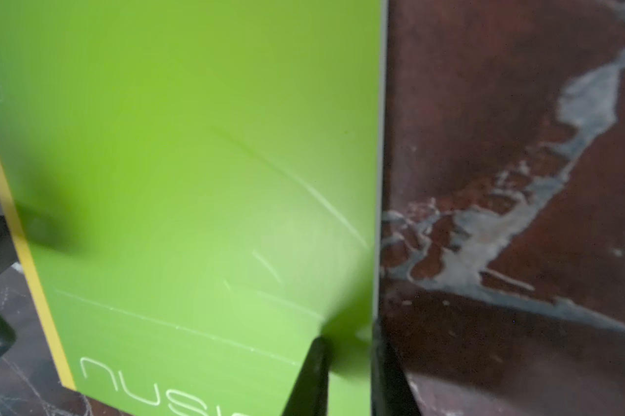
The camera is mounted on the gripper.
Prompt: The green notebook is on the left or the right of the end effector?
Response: That's left.

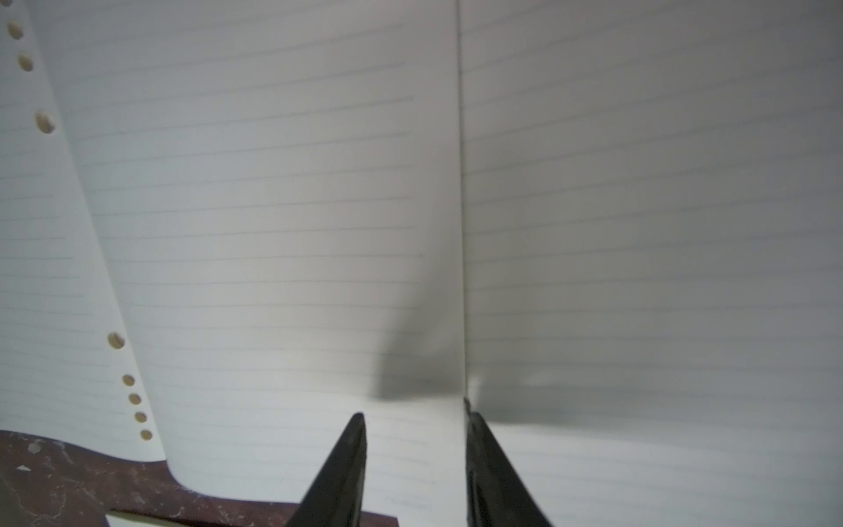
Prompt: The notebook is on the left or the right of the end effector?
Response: That's left.

